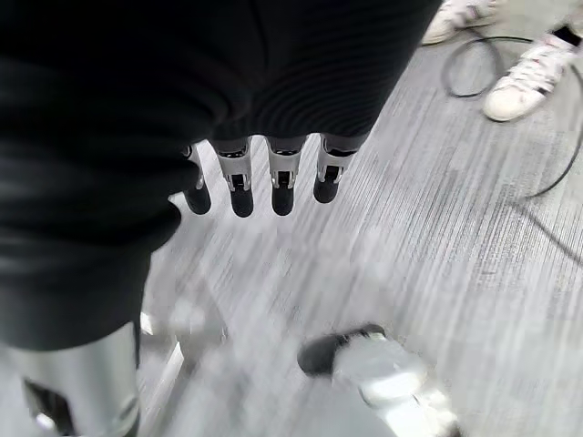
- Measure the point at (511,71) to the point at (517,255), straight line. Use centimeters.
- Approx. 37.8 cm.
- How long would a straight line from the point at (171,409) to the point at (258,418) be, in centimeters?
- Approx. 22.4 cm.
- How distant is the point at (63,345) from the point at (438,216), in centimeters?
- Approx. 65.9 cm.
- Tell me the distance between the camera and the point at (517,255). Use centimeters.
- Approx. 55.1 cm.
